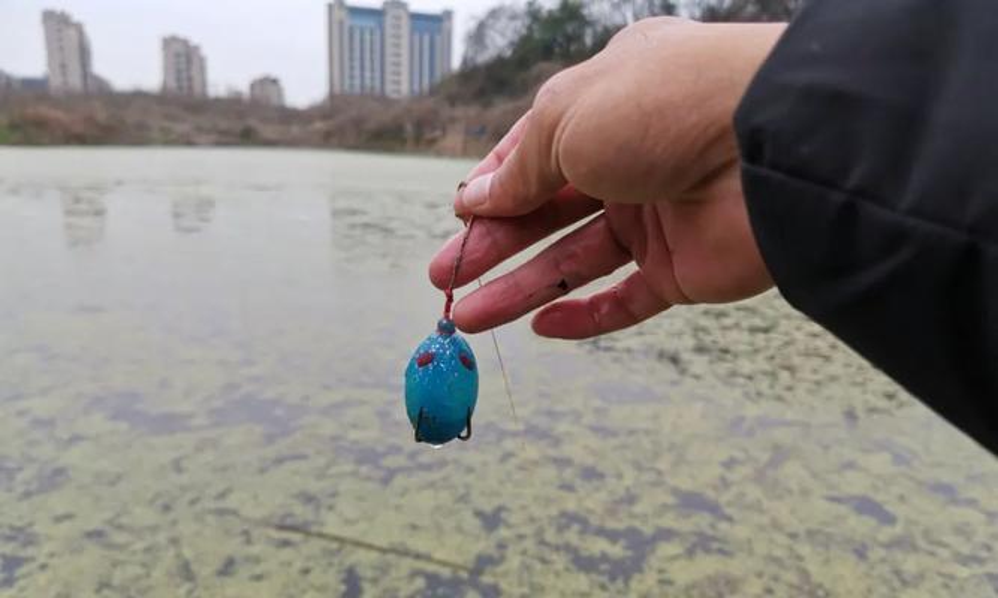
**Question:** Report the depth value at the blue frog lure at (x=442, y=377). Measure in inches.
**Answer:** The camera is 14.3 in from the blue frog lure at (x=442, y=377).

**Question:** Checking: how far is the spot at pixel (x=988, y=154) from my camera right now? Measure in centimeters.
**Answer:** That's 22.1 cm.

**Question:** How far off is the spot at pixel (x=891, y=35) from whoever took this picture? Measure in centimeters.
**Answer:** Roughly 23.8 cm.

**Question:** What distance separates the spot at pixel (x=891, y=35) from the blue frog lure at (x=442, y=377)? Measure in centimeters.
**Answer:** It's about 19.1 cm.

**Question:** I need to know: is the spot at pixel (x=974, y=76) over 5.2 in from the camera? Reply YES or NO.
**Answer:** YES

